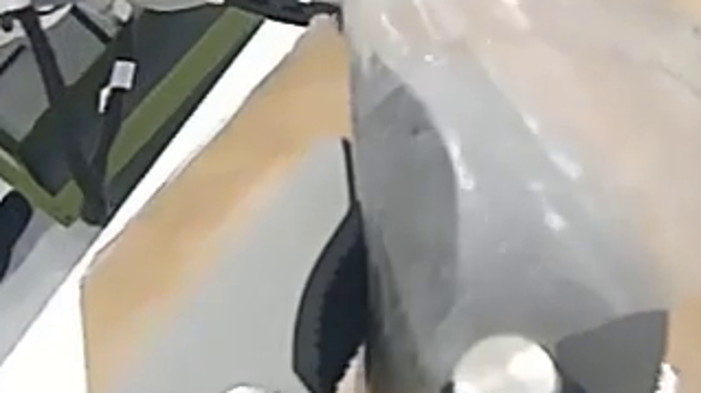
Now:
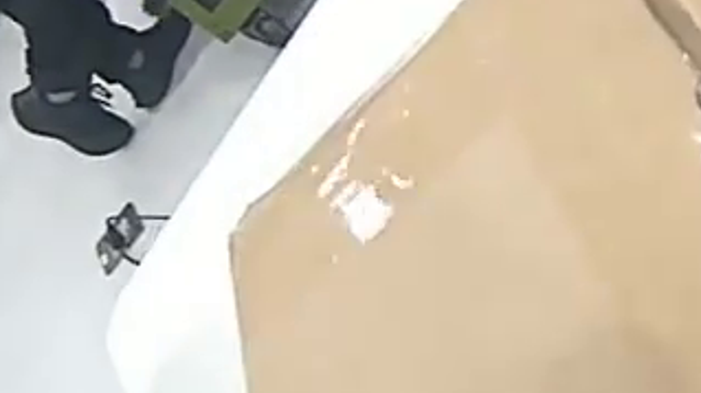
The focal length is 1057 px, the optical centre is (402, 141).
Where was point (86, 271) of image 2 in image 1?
out of view
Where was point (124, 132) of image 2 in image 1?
out of view
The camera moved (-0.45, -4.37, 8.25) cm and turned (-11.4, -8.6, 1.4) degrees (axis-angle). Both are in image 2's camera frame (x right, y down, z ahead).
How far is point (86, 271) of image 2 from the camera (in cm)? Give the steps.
In image 1: out of view, so can't triangulate
Estimated depth ~ 203.7 cm
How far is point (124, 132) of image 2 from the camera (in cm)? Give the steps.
In image 1: out of view, so can't triangulate
Estimated depth ~ 208.4 cm
